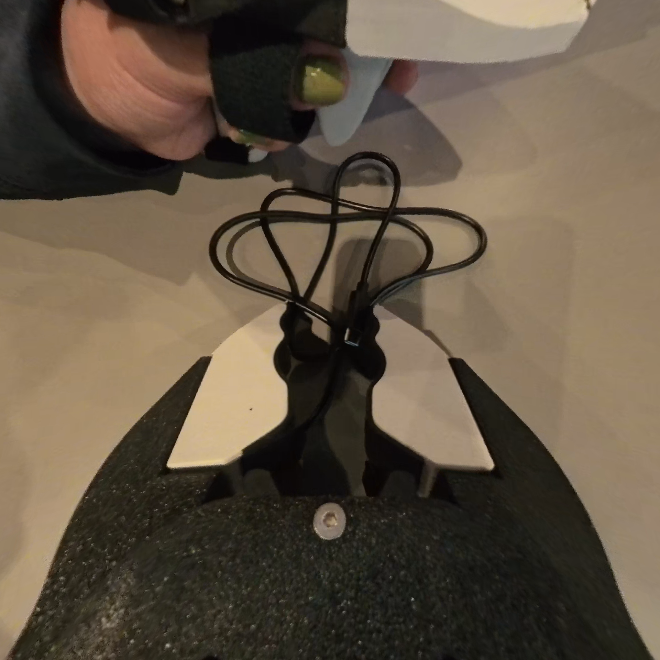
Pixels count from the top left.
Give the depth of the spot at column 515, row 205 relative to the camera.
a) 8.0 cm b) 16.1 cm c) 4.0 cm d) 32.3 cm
b)
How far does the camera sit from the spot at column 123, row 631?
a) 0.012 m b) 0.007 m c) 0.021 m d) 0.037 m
d)
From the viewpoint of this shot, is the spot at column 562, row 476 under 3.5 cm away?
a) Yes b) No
b)
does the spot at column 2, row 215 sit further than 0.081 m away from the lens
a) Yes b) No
a)
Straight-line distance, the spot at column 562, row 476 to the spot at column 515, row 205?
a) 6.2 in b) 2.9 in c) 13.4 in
a)
